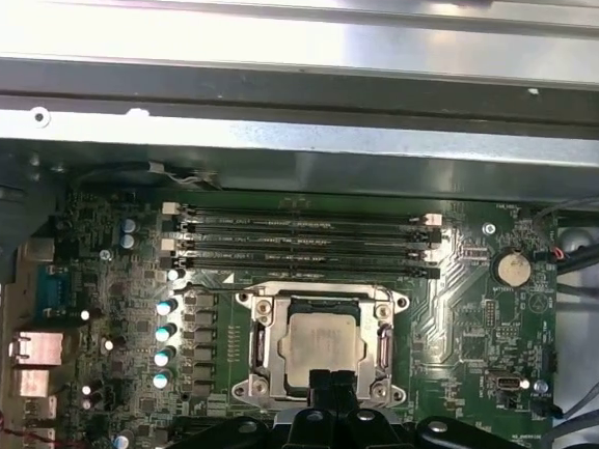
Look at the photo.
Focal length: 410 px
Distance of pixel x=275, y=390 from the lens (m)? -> Approximately 0.234 m.
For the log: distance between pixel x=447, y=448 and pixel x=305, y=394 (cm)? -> Approximately 14.4 cm.
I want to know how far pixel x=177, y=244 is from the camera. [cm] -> Approximately 22.9 cm.
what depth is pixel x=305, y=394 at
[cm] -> Approximately 23.4 cm.
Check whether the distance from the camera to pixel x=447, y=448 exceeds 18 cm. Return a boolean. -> False
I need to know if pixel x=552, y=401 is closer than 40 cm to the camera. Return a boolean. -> True
